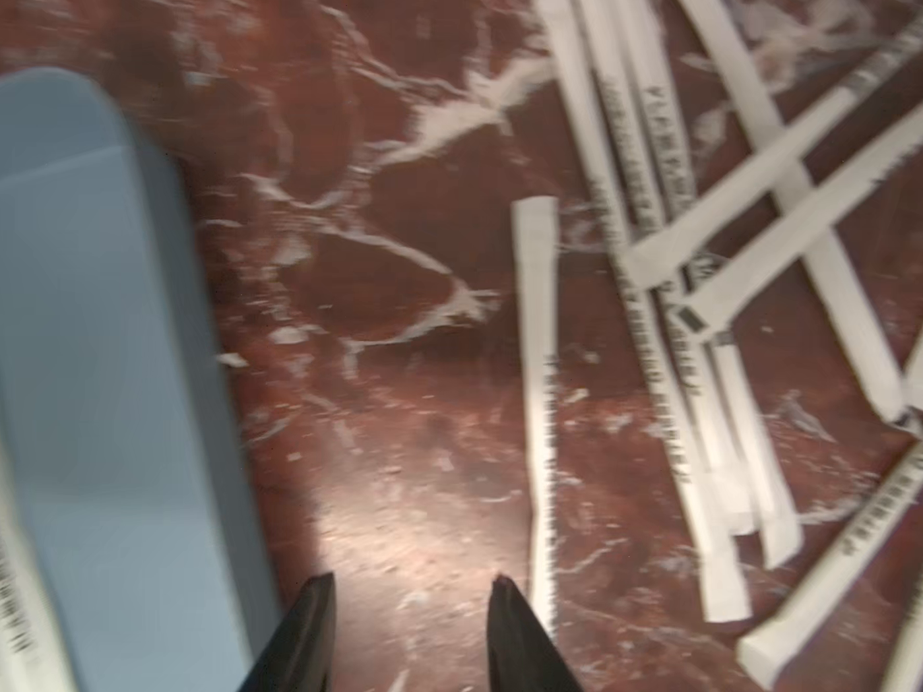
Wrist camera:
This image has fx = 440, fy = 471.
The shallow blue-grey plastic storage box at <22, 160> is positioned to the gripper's left.
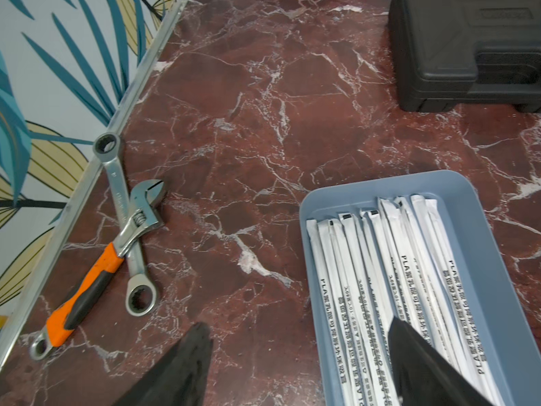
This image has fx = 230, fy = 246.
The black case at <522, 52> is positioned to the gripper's right.
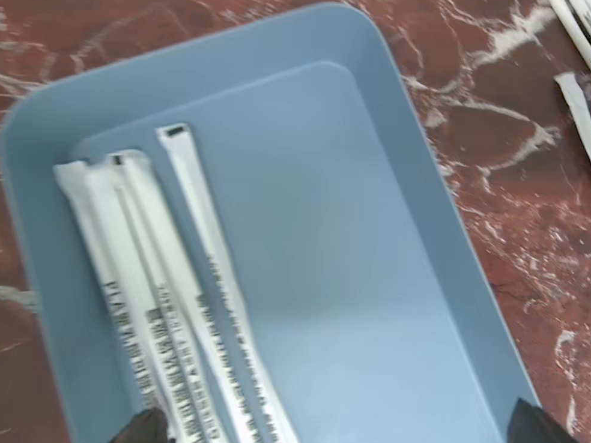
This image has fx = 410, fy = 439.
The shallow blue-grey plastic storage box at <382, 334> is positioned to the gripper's right.
